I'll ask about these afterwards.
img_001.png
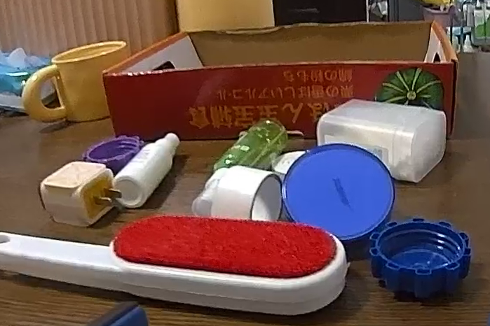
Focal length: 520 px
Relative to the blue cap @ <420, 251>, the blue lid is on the left in the image.
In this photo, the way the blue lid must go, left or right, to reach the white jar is left.
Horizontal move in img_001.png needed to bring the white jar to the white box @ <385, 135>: right.
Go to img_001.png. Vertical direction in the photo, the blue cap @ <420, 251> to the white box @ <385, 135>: up.
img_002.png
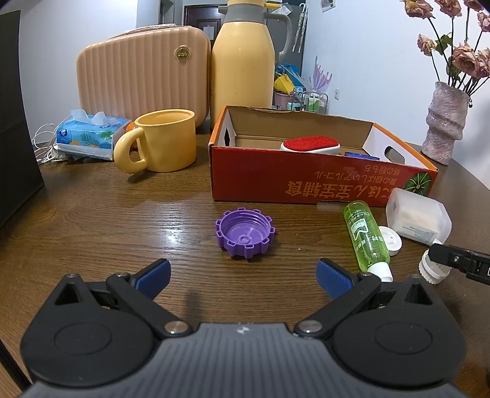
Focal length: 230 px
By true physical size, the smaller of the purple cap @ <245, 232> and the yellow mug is the purple cap.
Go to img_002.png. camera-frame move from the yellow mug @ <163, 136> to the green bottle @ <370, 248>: 0.23 m to the right, 0.13 m down and 0.11 m back
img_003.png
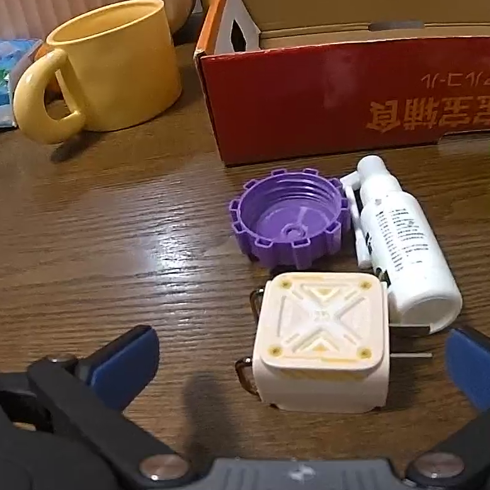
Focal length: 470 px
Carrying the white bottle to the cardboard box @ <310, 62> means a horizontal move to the left in the frame.
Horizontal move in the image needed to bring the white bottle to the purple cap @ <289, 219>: left.
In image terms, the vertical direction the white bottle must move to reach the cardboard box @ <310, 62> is up.
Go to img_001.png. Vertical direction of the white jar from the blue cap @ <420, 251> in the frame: up
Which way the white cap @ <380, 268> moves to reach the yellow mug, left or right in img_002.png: left.
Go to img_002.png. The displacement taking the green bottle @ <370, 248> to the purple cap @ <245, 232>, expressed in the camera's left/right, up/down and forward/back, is 0.11 m to the left, 0.01 m up and 0.03 m forward.
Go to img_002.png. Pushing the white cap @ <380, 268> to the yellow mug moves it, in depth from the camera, farther
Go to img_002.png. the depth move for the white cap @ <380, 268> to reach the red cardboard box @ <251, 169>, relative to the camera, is farther
